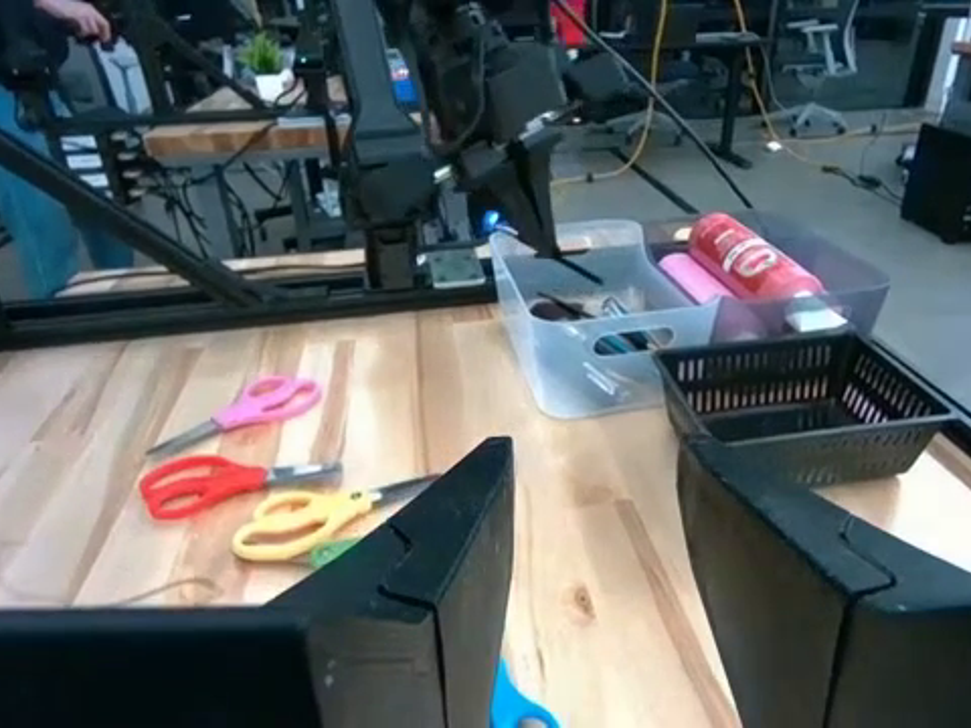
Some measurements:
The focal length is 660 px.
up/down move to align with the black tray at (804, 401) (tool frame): 0.15 m down
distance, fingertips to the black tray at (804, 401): 0.42 m
